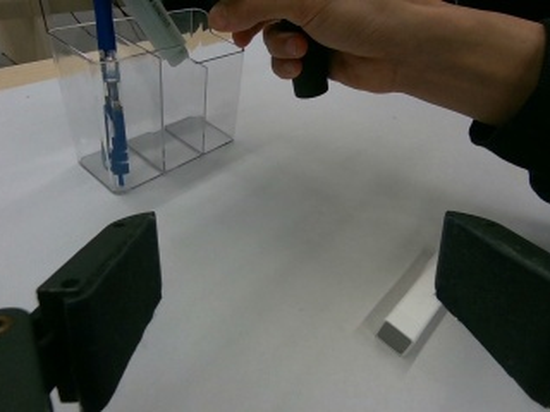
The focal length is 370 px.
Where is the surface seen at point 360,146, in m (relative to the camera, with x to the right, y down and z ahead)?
(0.086, -0.060, 0.381)

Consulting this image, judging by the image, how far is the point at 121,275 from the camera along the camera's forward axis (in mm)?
75

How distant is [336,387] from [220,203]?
0.499 feet

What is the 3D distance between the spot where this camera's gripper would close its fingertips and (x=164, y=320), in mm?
129

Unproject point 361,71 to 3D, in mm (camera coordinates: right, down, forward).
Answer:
(55, -86, 238)

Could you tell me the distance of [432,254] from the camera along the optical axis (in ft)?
0.917

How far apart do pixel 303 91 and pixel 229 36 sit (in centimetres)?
9.5

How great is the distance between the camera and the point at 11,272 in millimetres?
213

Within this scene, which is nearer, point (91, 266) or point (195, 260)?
point (91, 266)

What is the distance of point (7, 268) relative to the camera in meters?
0.214

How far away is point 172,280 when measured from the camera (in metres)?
0.227

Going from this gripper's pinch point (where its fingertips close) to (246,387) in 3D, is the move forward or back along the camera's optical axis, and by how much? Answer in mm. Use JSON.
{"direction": "forward", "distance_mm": 73}

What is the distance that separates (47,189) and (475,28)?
0.976ft

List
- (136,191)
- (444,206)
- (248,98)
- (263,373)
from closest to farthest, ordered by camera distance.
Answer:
(263,373) < (136,191) < (444,206) < (248,98)

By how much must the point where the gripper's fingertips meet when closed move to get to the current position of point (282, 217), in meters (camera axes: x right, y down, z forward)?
(-0.002, 0.001, 0.171)

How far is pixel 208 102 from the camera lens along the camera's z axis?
0.967ft

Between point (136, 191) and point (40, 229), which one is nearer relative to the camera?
point (40, 229)

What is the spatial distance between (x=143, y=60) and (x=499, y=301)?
0.737 feet

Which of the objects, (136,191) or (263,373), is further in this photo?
(136,191)

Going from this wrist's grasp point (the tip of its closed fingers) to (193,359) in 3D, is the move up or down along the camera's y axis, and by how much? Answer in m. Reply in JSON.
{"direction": "down", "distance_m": 0.072}

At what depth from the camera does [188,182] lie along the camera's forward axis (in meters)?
0.297

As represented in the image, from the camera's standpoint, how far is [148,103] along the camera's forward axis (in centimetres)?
24.9

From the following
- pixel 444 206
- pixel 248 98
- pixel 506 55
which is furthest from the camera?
pixel 248 98

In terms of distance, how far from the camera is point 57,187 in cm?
27.0

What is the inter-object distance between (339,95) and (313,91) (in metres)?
0.226

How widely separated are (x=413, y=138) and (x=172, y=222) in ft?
0.930

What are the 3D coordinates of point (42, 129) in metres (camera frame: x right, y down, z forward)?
(-0.203, -0.067, 0.320)
